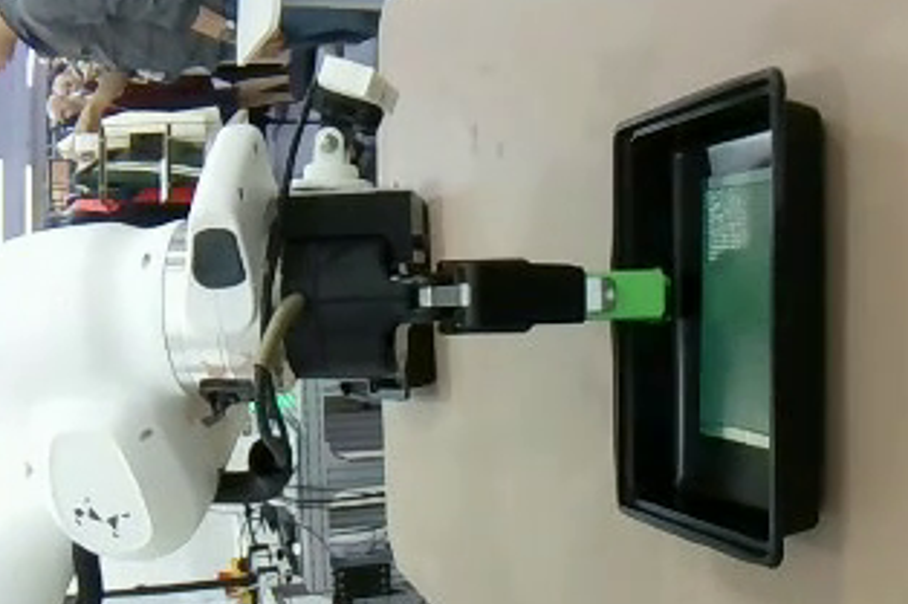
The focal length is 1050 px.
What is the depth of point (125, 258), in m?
0.46
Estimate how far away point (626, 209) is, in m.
0.48
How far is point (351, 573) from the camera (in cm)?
272.7
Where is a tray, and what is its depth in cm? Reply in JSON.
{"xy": [796, 316], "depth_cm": 39.7}
